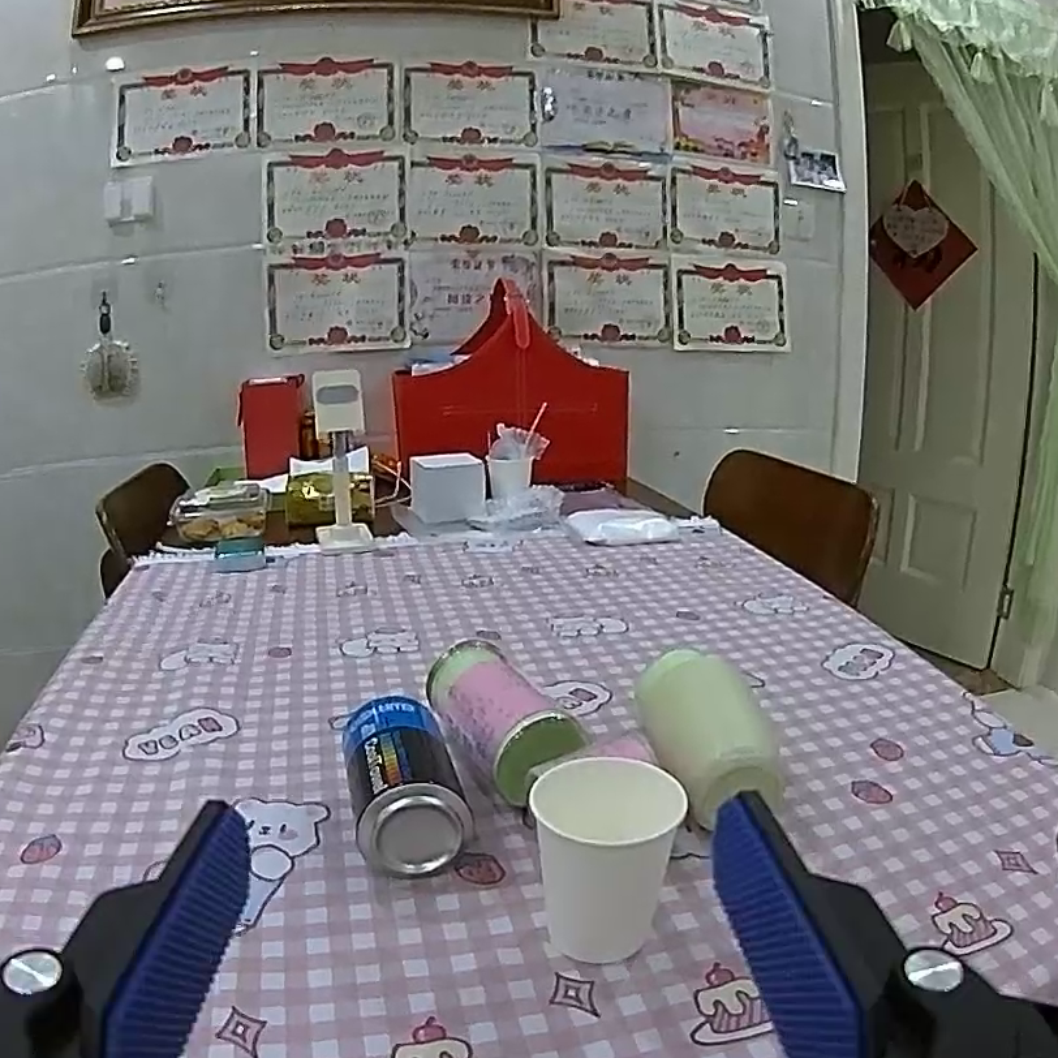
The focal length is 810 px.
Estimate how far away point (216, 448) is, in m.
1.508
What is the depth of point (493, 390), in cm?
135.7
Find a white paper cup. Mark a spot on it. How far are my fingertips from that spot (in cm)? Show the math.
Where the fingertips would meet: pixel (475, 811), depth ≈ 13.1 cm
White paper cup: pixel (611, 814), depth ≈ 36.3 cm
Forward = object depth − fingertip depth = 36.3 − 13.1 = 23.2 cm
Right of the fingertips ≈ 6.3 cm
Down from the fingertips ≈ 6.5 cm
Straight-line distance = √(forward² + right² + down²) = √(23.2² + 6.3² + 6.5²) = 24.9 cm
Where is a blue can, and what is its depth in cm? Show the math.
Pixel: (401, 774)
Edge pixels: (352, 794), (458, 777)
Apparent size = √((458 − 352)² + (794 − 777)²) = 107 px
Actual size ≈ 5.9 cm
Distance = focal length × actual size / apparent size = 810 × 5.9 / 107 = 44.7 cm
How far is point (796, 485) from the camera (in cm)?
118.3
